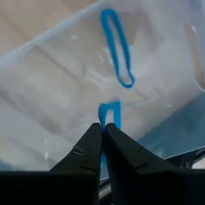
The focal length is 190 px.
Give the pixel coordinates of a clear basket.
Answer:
(49, 85)

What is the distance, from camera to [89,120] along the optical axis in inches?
9.58

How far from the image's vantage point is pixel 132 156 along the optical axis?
68mm

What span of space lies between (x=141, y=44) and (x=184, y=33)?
0.04 metres

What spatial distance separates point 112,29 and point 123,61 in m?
0.04

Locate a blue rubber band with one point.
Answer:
[110, 114]

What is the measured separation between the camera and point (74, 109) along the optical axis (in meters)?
0.23

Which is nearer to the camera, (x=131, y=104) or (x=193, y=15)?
(x=193, y=15)

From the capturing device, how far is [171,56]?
0.20 meters

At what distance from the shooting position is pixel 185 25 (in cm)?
18.8

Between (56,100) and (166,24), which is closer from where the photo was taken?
(166,24)

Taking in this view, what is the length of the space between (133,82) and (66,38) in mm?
89

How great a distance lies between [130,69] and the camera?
20.8 cm

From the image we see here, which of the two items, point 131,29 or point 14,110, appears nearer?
point 131,29

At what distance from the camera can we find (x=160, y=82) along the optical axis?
0.22 meters

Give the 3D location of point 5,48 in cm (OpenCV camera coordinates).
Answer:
(-10.3, -5.8, 18.9)

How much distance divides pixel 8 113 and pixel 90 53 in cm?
13.3

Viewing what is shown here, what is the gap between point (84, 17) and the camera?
0.582 ft

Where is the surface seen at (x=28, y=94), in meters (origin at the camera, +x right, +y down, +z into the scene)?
(-0.090, -0.009, 0.218)
